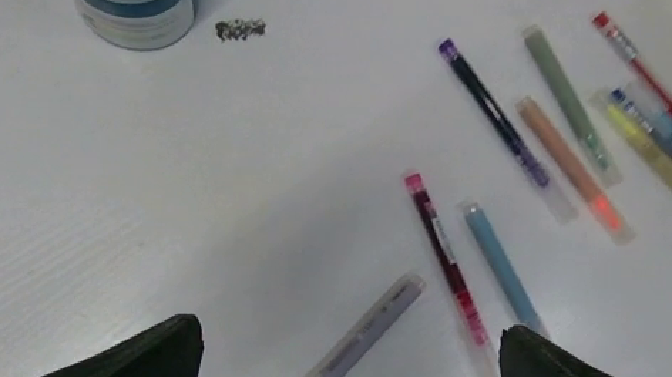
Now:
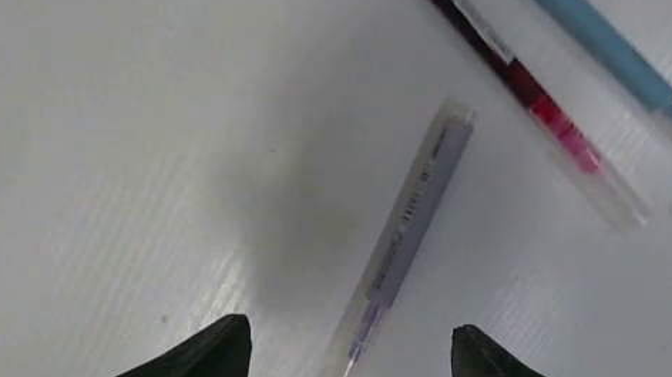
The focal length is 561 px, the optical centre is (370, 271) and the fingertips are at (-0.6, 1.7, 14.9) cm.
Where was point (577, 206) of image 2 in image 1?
[466, 364]
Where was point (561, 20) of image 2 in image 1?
[485, 252]
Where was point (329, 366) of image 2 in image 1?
out of view
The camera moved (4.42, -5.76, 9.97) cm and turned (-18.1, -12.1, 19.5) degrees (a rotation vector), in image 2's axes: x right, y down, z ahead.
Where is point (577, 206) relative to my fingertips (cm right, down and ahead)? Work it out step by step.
In image 1: (466, 364)
Lens distortion: small
Corrected for the turn = (466, 364) rotated by (18.1, 12.1, -19.5) degrees = (591, 127)
Shift in y = 127 − 206 = -79 px
Pixels from centre = 127 − 271 = -144 px
Depth = (focal length × move down − pixels from centre × move ahead) / shift = (561 × (-5.76) − (-144) × 9.97) / (-79) = (-3231.36 − (-1435.68)) / (-79) = -1795.68 / (-79) = 22.7 cm
Right of the camera = (x − centre x) × depth / focal length = (577 − 370) × 22.7 / 561 = 8.4 cm
Down from the camera = (y − centre y) × depth / focal length = (206 − 271) × 22.7 / 561 = -2.6 cm
From the fingertips = (right, down, depth) − fingertips = (8.4, -2.6, 22.7) − (-0.6, 1.7, 14.9) = (9.0, -4.3, 7.8) cm
Is that point where the fingertips would close? no
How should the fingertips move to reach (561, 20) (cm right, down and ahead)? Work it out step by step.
In image 1: (485, 252)
Lens distortion: small, but the parallax is too slight for a reliable depth
Depth by eye ≈ 20.4 cm
Right of the camera = (x − centre x) × depth / focal length = (561 − 370) × 20.4 / 561 = 6.9 cm
Down from the camera = (y − centre y) × depth / focal length = (20 − 271) × 20.4 / 561 = -9.1 cm
From the fingertips = (right, down, depth) − fingertips = (6.9, -9.1, 20.4) − (-0.6, 1.7, 14.9) = (7.5, -10.8, 5.5) cm
Is that point where the fingertips would close? no
